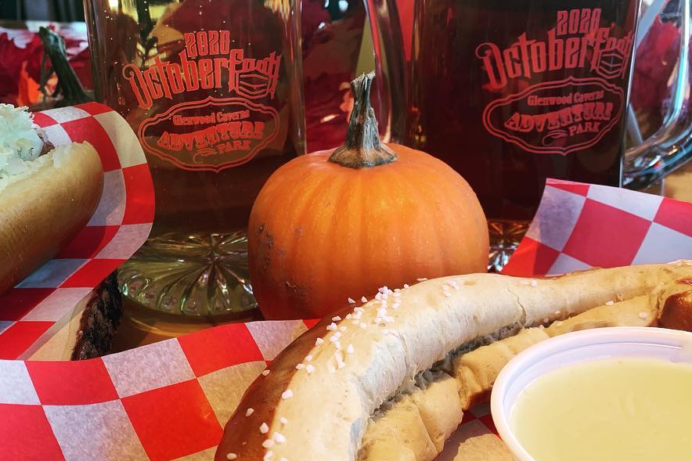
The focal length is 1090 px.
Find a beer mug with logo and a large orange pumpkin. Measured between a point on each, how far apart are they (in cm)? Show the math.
Beer mug with logo: pixel (211, 68), depth ≈ 38.4 cm
Large orange pumpkin: pixel (358, 224), depth ≈ 36.3 cm
Gap across the image ≈ 7.5 cm
Depth gap = 38.4 − 36.3 = 2.1 cm
Total distance = √(gap across the image² + depth gap²) = √(7.5² + 2.1²) = 7.8 cm
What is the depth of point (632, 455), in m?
0.275
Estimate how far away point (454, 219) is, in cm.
36.8
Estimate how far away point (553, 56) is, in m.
0.382
